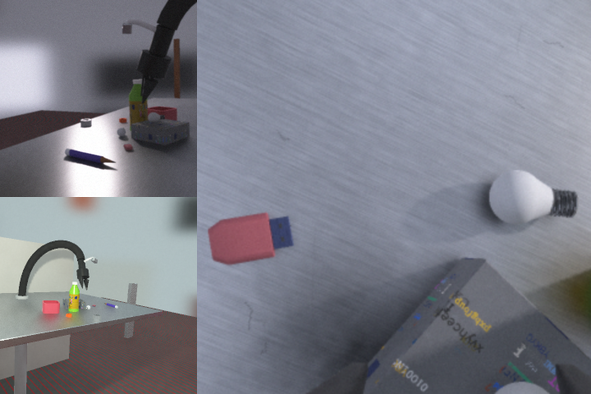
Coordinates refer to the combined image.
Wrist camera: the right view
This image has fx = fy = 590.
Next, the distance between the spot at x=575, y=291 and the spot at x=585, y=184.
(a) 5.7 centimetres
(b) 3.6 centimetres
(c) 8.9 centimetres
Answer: (a)
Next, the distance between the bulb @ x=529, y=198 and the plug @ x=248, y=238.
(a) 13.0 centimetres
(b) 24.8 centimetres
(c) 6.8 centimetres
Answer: (a)
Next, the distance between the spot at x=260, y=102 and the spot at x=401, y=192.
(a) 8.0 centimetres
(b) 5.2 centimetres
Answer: (a)
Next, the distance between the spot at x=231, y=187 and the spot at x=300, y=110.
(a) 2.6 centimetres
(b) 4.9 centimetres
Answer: (b)
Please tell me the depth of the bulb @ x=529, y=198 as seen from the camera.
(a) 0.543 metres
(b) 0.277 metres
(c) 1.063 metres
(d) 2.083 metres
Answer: (b)
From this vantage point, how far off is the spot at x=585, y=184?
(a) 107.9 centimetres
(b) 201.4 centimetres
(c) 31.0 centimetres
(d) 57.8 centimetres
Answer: (c)
